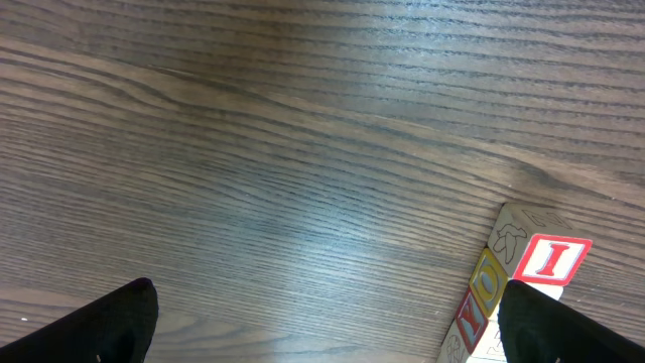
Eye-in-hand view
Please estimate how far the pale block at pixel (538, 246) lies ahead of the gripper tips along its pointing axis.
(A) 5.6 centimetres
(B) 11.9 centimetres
A
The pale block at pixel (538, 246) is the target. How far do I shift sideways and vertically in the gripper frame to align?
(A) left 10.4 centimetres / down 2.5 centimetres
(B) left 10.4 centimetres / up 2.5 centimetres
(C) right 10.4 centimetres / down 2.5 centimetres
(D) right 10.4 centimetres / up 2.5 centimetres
C
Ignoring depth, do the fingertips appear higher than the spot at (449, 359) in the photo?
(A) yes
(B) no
A
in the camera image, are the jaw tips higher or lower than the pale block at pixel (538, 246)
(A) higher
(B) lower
B
